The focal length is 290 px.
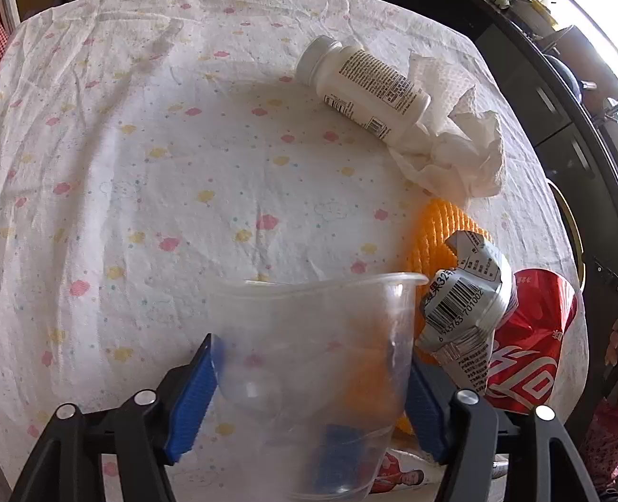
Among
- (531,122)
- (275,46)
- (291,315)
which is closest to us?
(291,315)

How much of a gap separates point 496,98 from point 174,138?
43.3cm

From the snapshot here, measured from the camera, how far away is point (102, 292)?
0.109 meters

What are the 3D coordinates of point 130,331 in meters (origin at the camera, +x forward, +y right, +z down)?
(0.109, -0.080, 0.035)

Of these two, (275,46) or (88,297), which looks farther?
(275,46)

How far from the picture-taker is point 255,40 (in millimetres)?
193

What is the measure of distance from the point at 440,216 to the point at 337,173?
70 millimetres

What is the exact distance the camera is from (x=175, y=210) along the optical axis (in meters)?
0.133

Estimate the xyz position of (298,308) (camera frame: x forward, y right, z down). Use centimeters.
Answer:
(8.6, -0.3, 1.7)

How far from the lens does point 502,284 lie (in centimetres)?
11.6

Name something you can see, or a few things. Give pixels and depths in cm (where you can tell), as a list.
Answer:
- white bottle (366, 90): 15.7 cm
- crushed silver carton (466, 301): 11.5 cm
- orange net (437, 230)
- crumpled tissue (456, 154): 16.5 cm
- red cola can (528, 348): 11.9 cm
- clear plastic cup (314, 334)

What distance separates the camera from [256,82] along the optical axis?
0.176 metres

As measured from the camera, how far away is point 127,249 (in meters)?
0.119

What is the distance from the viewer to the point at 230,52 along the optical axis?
17.9 centimetres

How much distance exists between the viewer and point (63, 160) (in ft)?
0.383

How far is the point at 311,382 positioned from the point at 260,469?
0.065m

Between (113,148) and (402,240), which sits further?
(402,240)

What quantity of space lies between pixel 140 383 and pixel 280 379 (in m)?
0.067
